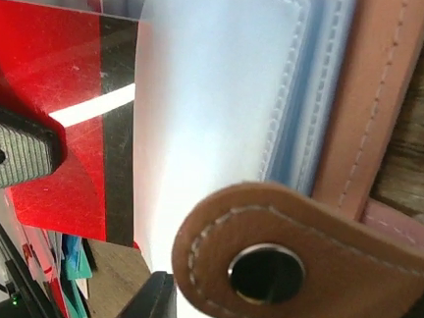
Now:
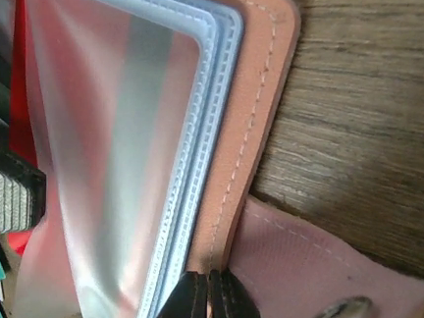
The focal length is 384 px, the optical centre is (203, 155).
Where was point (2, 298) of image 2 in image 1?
[87, 296]
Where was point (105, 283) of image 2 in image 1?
hidden
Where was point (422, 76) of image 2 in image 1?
out of view
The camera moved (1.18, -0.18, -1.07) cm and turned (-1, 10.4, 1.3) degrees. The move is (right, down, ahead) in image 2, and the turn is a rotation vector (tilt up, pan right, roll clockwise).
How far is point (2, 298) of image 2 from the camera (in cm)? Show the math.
Match in image 1: (87, 296)
Lens distortion: small
Corrected for the turn = (87, 296) rotated by (1, -10.4, -1.3) degrees = (10, 302)
Parallax in x = 10 − 2 = 8 px, too small to triangulate
Depth by eye ≈ 24.8 cm
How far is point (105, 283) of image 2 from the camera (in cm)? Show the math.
Match in image 1: hidden, so can't triangulate
Depth by eye ≈ 12.4 cm
